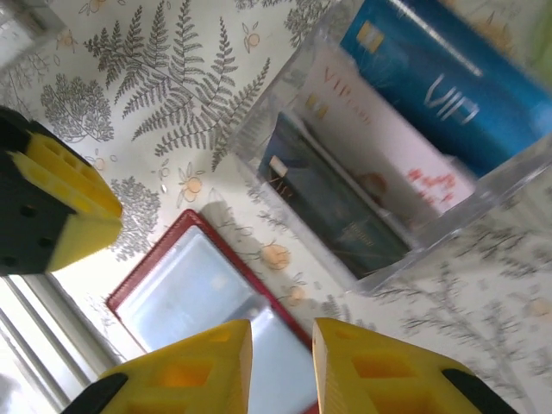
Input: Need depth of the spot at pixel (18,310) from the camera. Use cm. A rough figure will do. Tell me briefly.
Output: Somewhere near 29 cm.
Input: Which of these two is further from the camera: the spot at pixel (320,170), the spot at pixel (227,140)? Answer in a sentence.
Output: It's the spot at pixel (227,140).
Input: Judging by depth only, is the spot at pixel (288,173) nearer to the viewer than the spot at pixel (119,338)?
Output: Yes
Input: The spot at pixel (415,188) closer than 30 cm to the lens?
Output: Yes
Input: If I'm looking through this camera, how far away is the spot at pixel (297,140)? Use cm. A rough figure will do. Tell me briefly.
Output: Depth: 16 cm.
